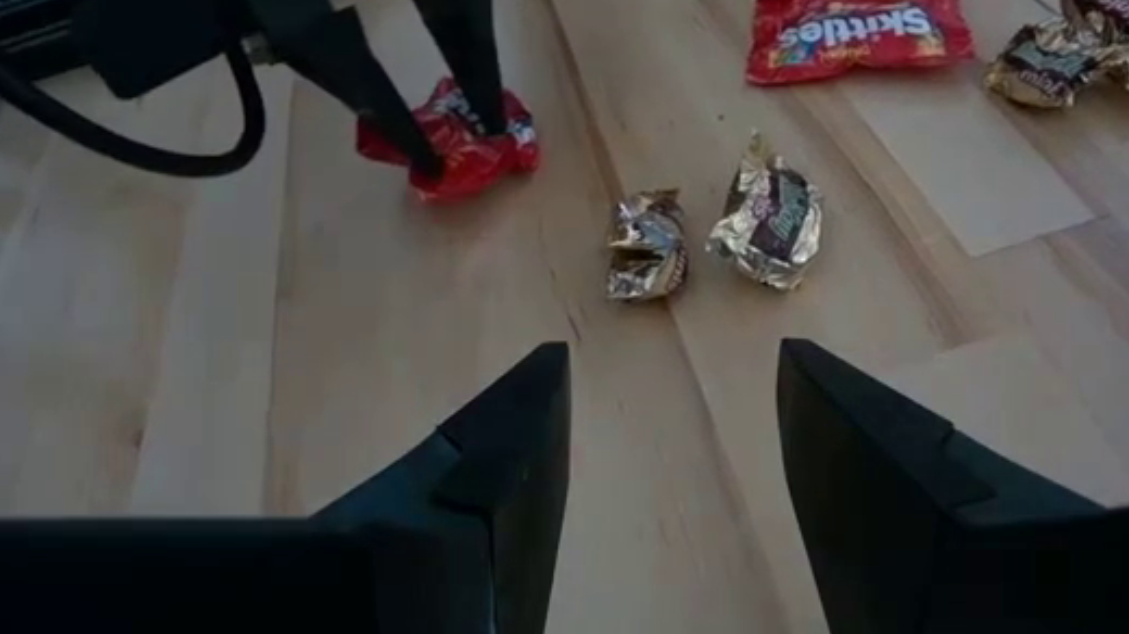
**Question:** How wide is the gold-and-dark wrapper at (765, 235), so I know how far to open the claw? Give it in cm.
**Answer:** 3.0 cm

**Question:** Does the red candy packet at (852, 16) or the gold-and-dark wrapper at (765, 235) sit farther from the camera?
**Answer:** the red candy packet

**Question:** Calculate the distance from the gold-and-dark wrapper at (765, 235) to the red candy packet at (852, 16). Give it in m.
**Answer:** 0.121 m

